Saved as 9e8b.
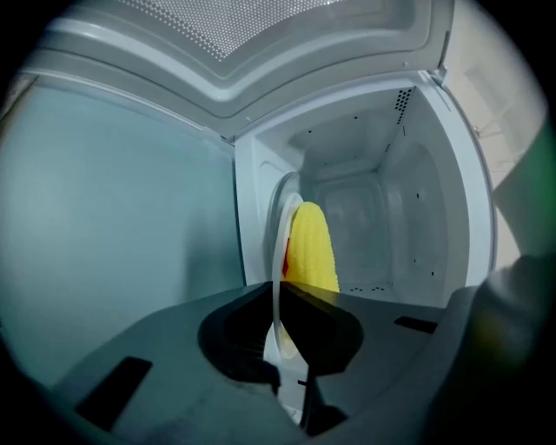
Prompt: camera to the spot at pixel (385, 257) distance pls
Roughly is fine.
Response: Relative to the camera, the spot at pixel (385, 257) sits at a depth of 26 cm.

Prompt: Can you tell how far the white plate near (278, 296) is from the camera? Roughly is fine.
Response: The z-distance from the camera to the white plate near (278, 296) is 9 cm.

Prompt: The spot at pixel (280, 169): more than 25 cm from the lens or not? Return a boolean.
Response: false

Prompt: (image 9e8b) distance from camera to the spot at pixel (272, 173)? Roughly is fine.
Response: The z-distance from the camera to the spot at pixel (272, 173) is 15 cm.

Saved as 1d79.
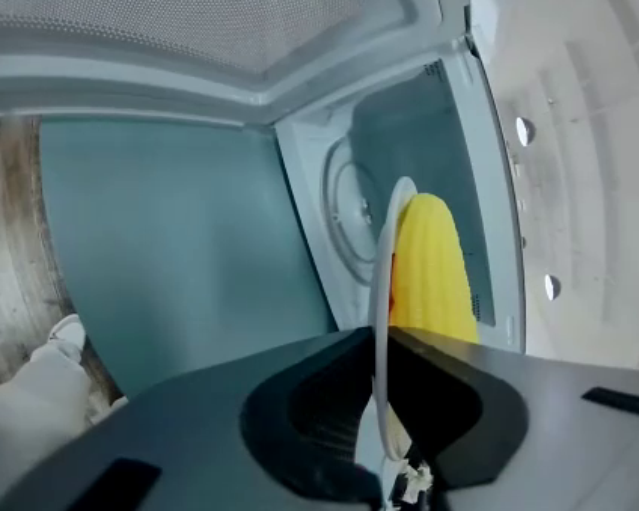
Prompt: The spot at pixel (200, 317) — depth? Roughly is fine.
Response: The distance from the camera to the spot at pixel (200, 317) is 20 cm.

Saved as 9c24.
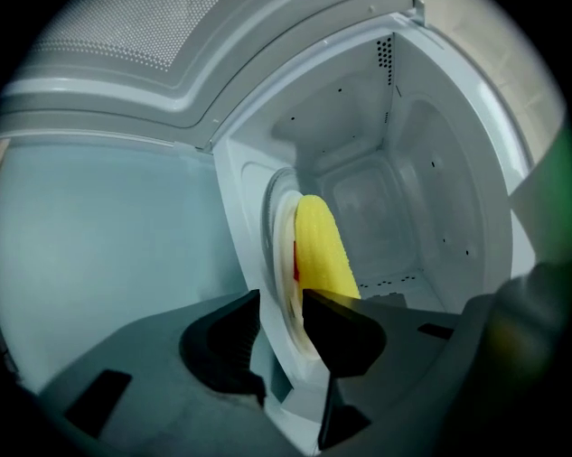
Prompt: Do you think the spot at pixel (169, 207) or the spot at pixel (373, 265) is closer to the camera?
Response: Looking at the spot at pixel (169, 207) and the spot at pixel (373, 265), the camera sits closer to the spot at pixel (169, 207).

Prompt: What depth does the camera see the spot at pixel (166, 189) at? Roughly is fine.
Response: The spot at pixel (166, 189) appears at a camera distance of 10 cm.

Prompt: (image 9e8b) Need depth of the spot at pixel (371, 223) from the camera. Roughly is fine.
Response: The depth of the spot at pixel (371, 223) is 28 cm.

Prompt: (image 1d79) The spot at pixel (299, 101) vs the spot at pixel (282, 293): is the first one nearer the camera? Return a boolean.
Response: true

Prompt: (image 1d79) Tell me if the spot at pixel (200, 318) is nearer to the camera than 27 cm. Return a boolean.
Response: true

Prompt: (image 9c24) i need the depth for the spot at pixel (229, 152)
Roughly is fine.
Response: From the lens, the spot at pixel (229, 152) is about 12 cm away.

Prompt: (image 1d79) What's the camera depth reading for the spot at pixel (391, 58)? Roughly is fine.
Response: The spot at pixel (391, 58) appears at a camera distance of 15 cm.

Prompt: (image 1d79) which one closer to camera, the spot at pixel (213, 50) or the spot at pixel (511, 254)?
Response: Between the spot at pixel (213, 50) and the spot at pixel (511, 254), the one that comes first in depth is the spot at pixel (213, 50).

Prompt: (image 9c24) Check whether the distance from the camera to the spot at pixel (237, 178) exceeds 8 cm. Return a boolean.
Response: true

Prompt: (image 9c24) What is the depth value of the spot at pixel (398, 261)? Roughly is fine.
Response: The distance between the lens and the spot at pixel (398, 261) is 25 cm.

